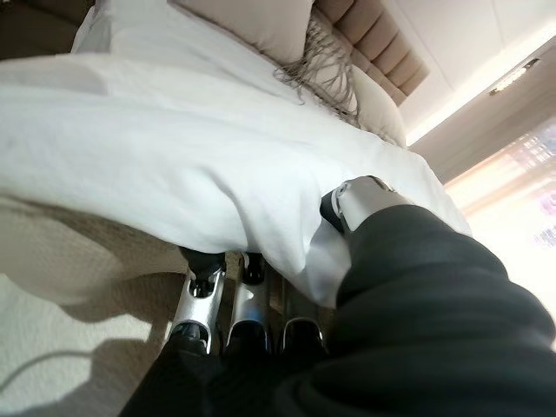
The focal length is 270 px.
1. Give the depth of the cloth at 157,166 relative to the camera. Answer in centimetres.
8.7cm.
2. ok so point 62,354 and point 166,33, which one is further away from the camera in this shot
Point 166,33.
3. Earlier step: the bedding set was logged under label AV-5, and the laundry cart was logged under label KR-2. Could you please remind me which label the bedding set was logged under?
The bedding set was logged under label AV-5.
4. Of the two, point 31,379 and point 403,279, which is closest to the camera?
Point 403,279.
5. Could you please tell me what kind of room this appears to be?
A bedroom
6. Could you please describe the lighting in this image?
Bright daylight, overexposed near the window
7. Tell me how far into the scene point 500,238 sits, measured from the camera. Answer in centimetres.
246.7cm.
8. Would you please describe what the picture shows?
A robotic hand with metal and black fingers is gripping the edge of a white sheet or cover on a bed, with pillows and a padded headboard behind it.
